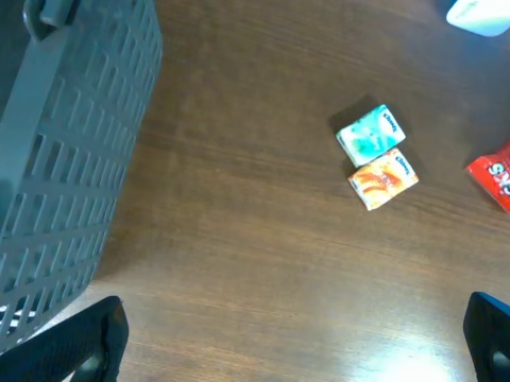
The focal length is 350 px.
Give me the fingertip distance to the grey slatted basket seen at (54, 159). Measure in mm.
Around 225 millimetres.
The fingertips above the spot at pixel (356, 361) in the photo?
Yes.
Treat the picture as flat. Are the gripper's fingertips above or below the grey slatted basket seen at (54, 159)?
Below.
